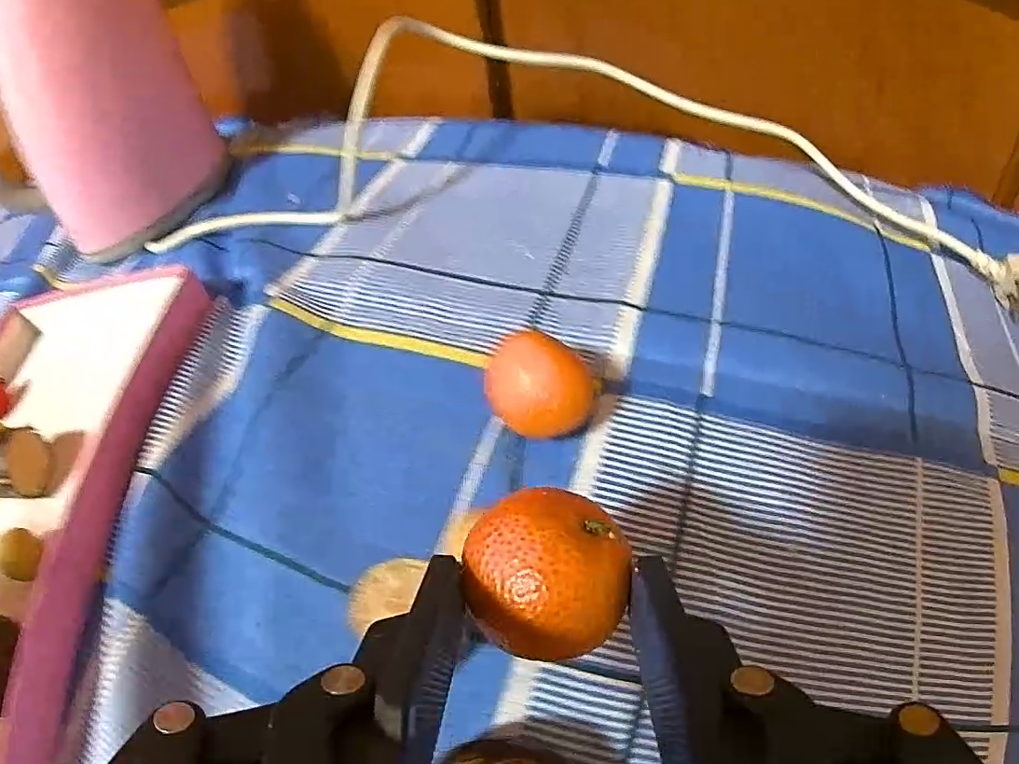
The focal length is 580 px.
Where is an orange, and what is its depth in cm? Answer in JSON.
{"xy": [544, 560], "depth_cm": 11.0}
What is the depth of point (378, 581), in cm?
16.3
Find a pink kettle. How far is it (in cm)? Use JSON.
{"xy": [119, 147], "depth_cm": 26.3}
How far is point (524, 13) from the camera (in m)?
0.316
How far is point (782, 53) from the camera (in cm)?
28.7
